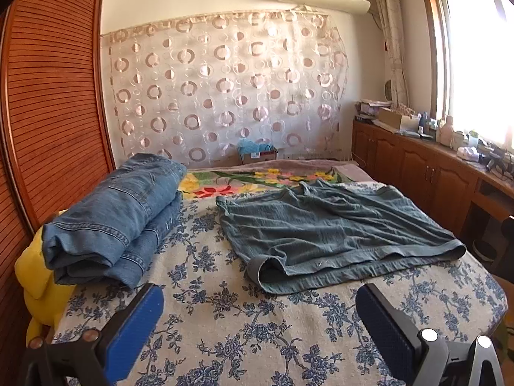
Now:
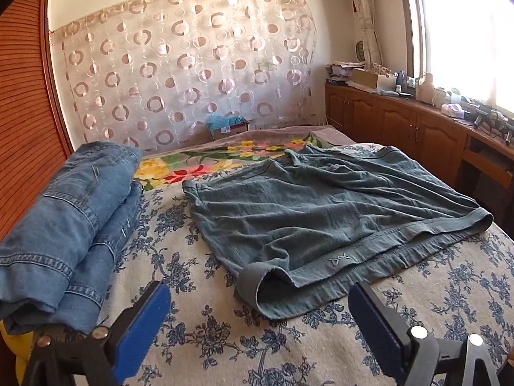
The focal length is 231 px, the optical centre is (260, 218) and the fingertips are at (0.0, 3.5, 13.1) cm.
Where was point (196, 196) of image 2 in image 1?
[226, 209]
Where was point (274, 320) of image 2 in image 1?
[268, 293]
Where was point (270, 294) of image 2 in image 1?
[268, 278]
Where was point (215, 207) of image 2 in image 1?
[239, 218]
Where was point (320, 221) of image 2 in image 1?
[314, 237]
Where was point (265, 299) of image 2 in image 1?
[264, 280]
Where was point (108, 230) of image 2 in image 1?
[157, 222]
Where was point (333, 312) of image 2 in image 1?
[310, 296]
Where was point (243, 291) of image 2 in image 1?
[250, 272]
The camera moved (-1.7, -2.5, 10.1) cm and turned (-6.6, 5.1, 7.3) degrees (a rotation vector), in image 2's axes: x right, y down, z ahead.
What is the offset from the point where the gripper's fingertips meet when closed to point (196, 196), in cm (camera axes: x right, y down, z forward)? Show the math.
In image 1: (226, 209)
Lens distortion: small
Without the rotation = (226, 209) rotated by (6.6, -5.1, -7.3) degrees = (202, 188)
Parallax in y = 188 − 196 = -8 px, too small to triangulate
Depth by eye ≈ 31.4 cm
Right of the camera ≈ -8.9 cm
Down from the camera ≈ -3.2 cm
From the fingertips = (right, down, depth) − fingertips = (-8.9, -3.2, 31.4) − (0.0, 3.5, 13.1) = (-8.9, -6.7, 18.3) cm
Would the fingertips close on that exact spot? no
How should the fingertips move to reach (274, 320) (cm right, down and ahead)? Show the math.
In image 1: (268, 293)
Lens distortion: small
Without the rotation = (268, 293) rotated by (6.6, -5.1, -7.3) degrees = (255, 264)
Parallax in y = 264 − 320 = -56 px
Pixels from centre = 264 − 218 = 46 px
Depth = (focal length × move down − pixels from centre × move ahead) / parallax = (231 × (-2.5) − 46 × 10.1) / (-56) = (-577.5 − 464.6) / (-56) = -1042.1 / (-56) = 18.6 cm
Right of the camera ≈ 1.2 cm
Down from the camera ≈ 8.8 cm
From the fingertips = (right, down, depth) − fingertips = (1.2, 8.8, 18.6) − (0.0, 3.5, 13.1) = (1.2, 5.3, 5.5) cm
Would the fingertips close on that exact spot? no
